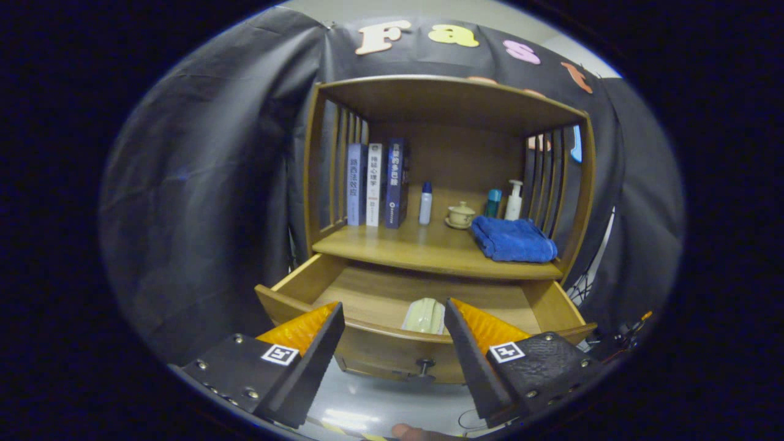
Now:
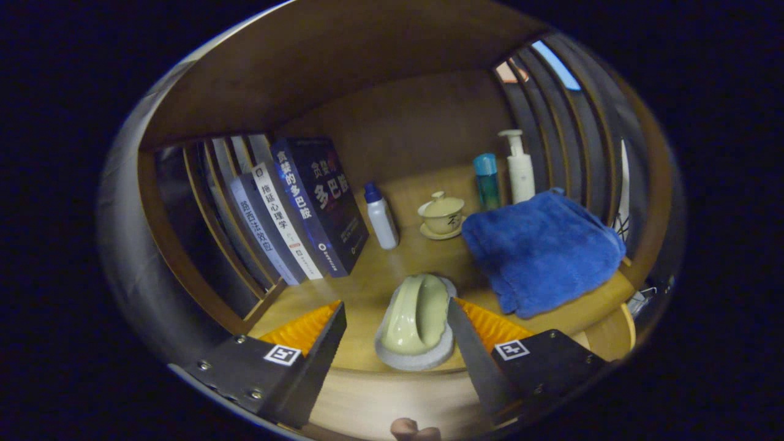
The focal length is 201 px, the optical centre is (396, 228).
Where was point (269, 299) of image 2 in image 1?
[336, 226]
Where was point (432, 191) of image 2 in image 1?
[459, 200]
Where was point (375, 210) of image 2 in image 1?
[425, 198]
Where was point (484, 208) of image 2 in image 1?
[486, 217]
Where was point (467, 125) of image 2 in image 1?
[494, 170]
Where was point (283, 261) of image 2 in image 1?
[358, 206]
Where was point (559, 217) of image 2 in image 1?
[524, 230]
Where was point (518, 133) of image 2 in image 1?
[520, 184]
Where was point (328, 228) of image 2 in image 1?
[400, 196]
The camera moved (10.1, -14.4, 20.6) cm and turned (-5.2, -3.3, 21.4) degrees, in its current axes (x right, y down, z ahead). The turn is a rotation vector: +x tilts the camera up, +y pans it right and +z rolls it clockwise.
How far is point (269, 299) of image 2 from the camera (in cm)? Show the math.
Match in image 1: (336, 226)
Lens distortion: too large to triangulate
Estimated depth ≈ 28.7 cm
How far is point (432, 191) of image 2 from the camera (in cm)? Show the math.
Match in image 1: (459, 200)
Lens distortion: small
Corrected for the turn = (459, 200) rotated by (5.2, 3.3, -21.4) degrees = (455, 157)
Disparity in y = 157 - 191 = -34 px
Pixels from centre = 157 - 228 = -71 px
Depth = (focal length × move down - pixels from centre × move ahead) / disparity = (201 × (-14.4) - (-71) × 20.6) / (-34) = (-2894.4 - (-1462.6)) / (-34) = -1431.8 / (-34) = 42.1 cm
